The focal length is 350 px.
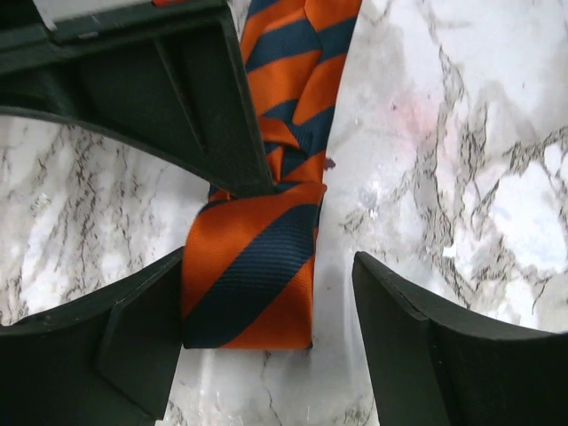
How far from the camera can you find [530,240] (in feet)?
0.579

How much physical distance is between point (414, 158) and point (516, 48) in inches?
3.73

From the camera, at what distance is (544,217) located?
0.179 m

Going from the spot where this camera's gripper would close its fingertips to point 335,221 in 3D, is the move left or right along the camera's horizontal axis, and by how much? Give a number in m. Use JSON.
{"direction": "right", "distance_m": 0.031}

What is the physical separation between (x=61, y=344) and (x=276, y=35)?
0.168 meters

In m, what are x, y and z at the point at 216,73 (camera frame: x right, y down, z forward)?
(-0.024, -0.050, 0.120)

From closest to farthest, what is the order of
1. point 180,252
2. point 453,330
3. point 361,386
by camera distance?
point 453,330 → point 180,252 → point 361,386

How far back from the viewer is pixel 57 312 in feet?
0.266

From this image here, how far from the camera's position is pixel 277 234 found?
117mm

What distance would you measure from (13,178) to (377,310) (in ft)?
0.588

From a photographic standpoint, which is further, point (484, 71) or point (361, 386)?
point (484, 71)

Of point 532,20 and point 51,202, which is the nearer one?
point 51,202

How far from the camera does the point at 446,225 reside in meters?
0.176

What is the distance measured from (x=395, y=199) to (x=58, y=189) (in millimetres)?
167

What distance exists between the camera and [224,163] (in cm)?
14.3

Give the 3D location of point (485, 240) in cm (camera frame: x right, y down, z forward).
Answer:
(10.1, 1.2, 17.5)

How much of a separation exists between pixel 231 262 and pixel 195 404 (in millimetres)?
81

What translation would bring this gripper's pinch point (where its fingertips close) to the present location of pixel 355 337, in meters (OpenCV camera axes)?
(0.039, 0.038, 0.014)

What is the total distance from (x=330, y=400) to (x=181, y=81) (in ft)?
0.482

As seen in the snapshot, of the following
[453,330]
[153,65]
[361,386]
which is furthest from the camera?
[361,386]

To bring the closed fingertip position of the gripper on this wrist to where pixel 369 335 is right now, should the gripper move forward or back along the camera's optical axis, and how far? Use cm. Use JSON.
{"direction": "back", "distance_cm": 3.4}

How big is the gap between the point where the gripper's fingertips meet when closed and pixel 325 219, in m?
0.039

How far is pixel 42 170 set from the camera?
17.0 centimetres

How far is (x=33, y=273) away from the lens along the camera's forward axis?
16.0 centimetres

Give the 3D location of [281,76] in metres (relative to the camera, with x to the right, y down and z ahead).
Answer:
(-0.002, -0.070, 0.172)

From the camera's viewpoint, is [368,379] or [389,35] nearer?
[368,379]

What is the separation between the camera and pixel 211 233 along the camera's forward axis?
0.120 metres
